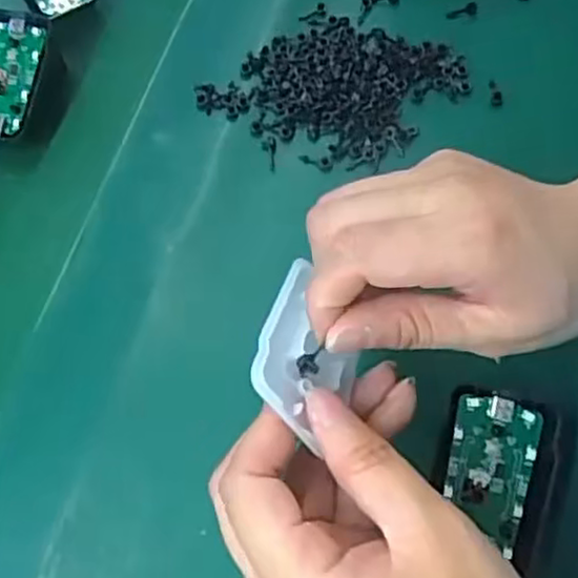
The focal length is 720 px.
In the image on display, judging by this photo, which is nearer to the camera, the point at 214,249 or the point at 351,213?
the point at 351,213

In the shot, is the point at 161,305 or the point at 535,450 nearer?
the point at 535,450

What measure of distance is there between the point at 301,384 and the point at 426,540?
6.1cm

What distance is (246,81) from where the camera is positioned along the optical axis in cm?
38.5

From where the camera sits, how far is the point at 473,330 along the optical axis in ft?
0.80

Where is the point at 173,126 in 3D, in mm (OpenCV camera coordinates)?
(-62, -87, 381)

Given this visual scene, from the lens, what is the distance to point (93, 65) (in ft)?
1.38

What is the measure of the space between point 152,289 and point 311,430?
0.14m

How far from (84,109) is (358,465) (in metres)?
0.29

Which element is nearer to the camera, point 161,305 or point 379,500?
point 379,500

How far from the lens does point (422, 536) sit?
0.21 meters

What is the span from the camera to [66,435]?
0.34 m

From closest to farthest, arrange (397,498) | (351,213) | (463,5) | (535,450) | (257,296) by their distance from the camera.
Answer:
(397,498) < (351,213) < (535,450) < (257,296) < (463,5)

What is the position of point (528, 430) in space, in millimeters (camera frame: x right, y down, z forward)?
(93, 54, 292)

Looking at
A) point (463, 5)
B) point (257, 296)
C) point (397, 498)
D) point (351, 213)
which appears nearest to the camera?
point (397, 498)

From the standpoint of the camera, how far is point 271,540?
0.21 meters

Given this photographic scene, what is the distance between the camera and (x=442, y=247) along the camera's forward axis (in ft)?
0.73

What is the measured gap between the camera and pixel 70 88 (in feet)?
1.36

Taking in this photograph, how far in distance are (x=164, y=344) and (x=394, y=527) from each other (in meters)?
0.16

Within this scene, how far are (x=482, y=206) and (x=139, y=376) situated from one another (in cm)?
18.3

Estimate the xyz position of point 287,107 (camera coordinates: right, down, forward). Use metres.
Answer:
(-0.001, -0.097, 0.377)

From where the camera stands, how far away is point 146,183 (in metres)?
0.37

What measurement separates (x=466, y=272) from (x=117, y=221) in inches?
7.86
